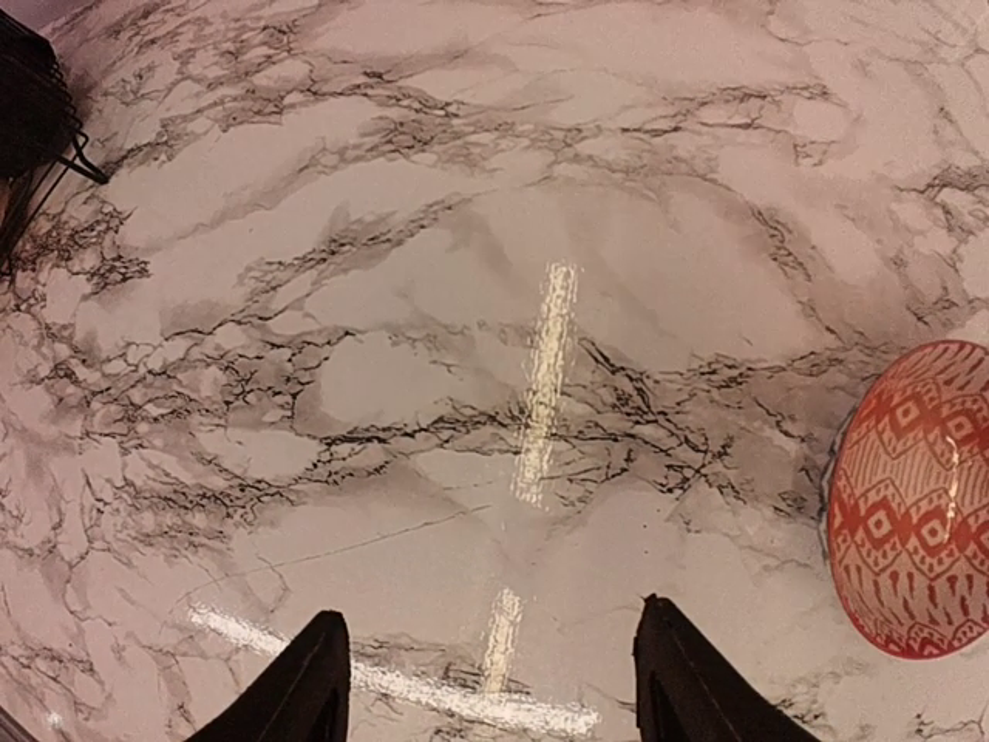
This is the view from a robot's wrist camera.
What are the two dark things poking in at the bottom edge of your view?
Your gripper's fingers
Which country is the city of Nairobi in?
Nairobi is in Kenya.
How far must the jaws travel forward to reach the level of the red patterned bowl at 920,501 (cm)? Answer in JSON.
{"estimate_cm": 1.5}
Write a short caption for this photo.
Reaching over a marbled surface
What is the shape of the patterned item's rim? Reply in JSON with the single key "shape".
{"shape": "round"}
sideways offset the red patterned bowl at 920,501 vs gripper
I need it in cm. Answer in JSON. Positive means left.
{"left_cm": -11.3}
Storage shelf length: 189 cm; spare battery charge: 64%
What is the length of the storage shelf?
189 cm
